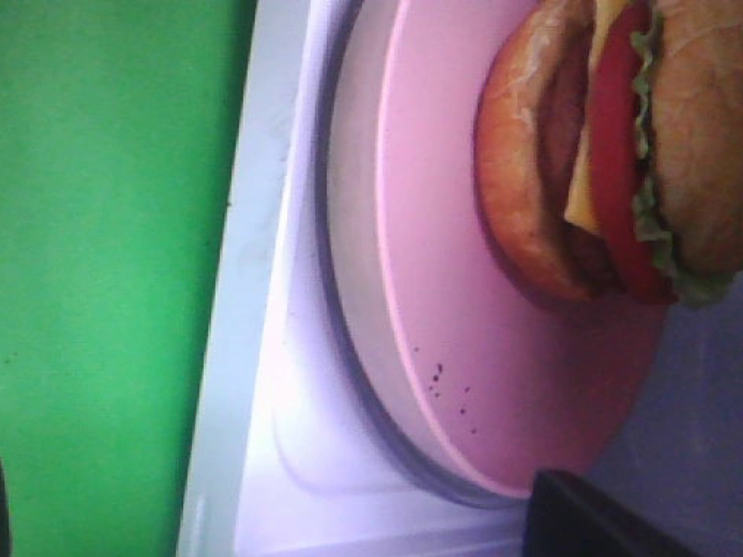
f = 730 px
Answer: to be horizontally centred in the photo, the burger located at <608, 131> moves left.
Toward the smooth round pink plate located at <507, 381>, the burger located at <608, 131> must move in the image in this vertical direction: down.
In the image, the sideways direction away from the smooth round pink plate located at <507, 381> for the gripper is left.
